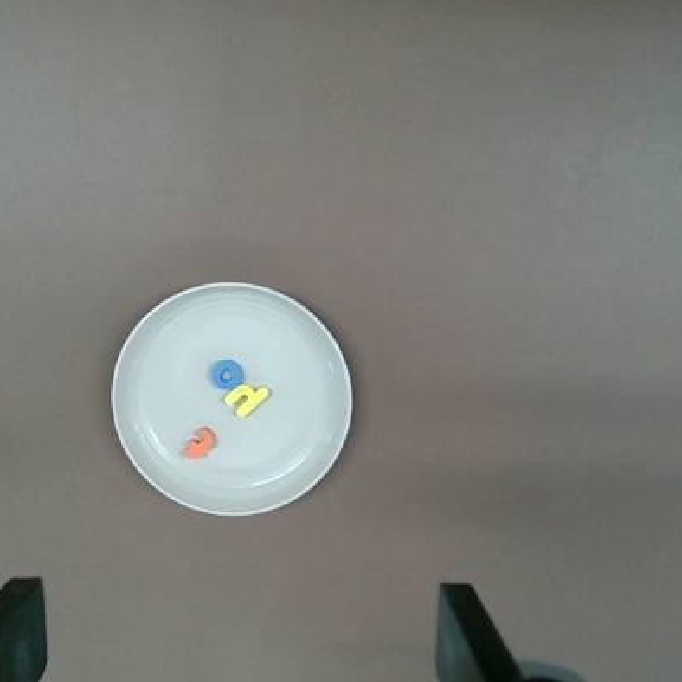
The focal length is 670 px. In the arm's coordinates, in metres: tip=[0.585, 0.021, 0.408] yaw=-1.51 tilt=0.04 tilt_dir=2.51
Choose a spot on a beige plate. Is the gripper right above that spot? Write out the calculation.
Beige plate: at (296, 449)
Where the gripper would land: (286, 353)
Offset right in the picture ≈ 0.008 m
Offset up in the picture ≈ -0.084 m
Picture right, in the arm's axes = (cos(yaw), sin(yaw)) = (cos(-1.51), sin(-1.51)) = (0.061, -0.998)
Picture up, in the arm's axes = (-sin(yaw), cos(yaw)) = (0.998, 0.061)
Move = offset right * picture right + offset up * picture up = 0.008 * (0.061, -0.998) + (-0.084) * (0.998, 0.061) = (-0.083, -0.013) m
New position = tip + move = (0.585, 0.021) + (-0.083, -0.013) = (0.502, 0.008) m
Distance to move = sqrt((-0.083)^2 + (-0.013)^2) = 0.084 m
Lined up (within 0.02 m)? 0.084 >= 0.02, so no
